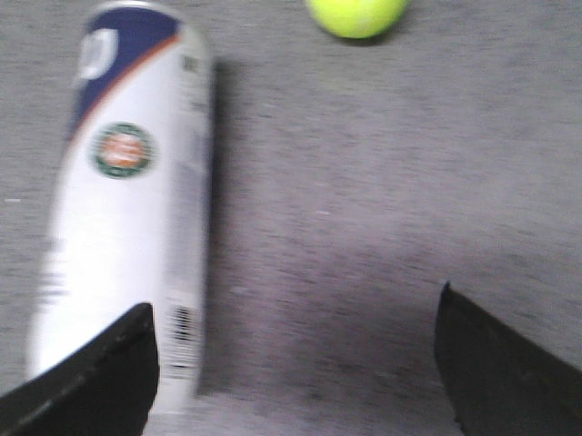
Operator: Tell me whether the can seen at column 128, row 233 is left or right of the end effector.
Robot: left
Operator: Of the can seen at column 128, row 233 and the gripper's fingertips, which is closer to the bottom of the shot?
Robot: the gripper's fingertips
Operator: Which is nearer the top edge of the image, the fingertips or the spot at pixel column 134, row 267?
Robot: the spot at pixel column 134, row 267
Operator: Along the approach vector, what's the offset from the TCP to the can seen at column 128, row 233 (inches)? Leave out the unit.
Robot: 3.5
